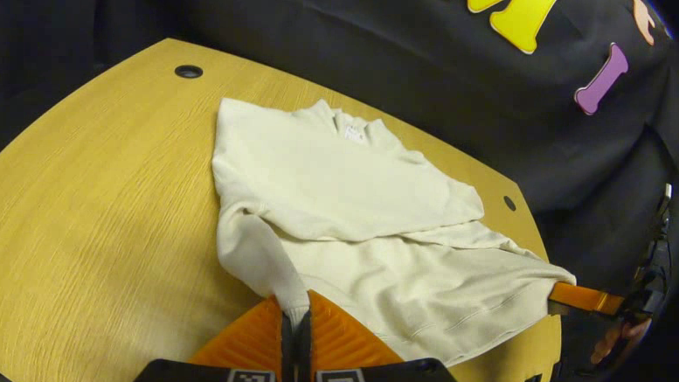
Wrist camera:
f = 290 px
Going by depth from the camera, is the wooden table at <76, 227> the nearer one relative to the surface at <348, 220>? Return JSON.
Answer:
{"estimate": true}
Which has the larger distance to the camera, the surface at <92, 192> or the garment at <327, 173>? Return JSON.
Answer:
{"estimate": "garment at <327, 173>"}
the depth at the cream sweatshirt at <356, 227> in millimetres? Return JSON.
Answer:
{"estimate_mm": 314}
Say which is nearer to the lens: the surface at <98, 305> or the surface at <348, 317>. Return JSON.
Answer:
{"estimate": "surface at <348, 317>"}
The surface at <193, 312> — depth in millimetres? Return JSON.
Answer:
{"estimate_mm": 191}
